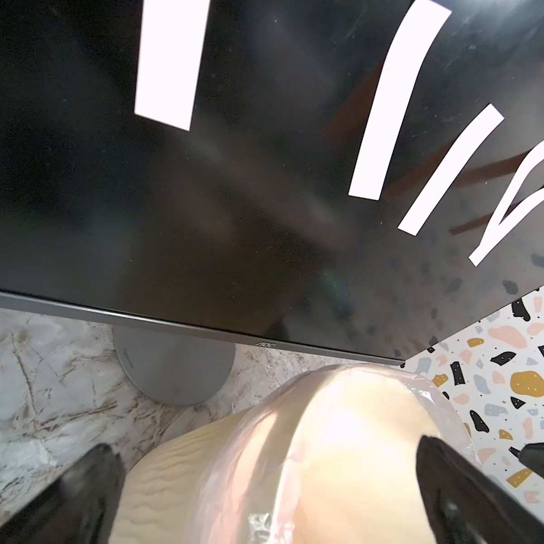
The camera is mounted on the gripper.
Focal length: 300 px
<question>How far forward is the monitor near (28, 188), measured from the fingertips along where the gripper points?</question>
<answer>8.2 cm</answer>
<question>Which way is the monitor near (28, 188) from the fingertips, left or right, and how far?</question>
<answer>left by 11.2 cm</answer>
<question>How far is the monitor near (28, 188) displaced vertically from the end effector's aim, in the end effector frame?</question>
<answer>up by 6.1 cm</answer>
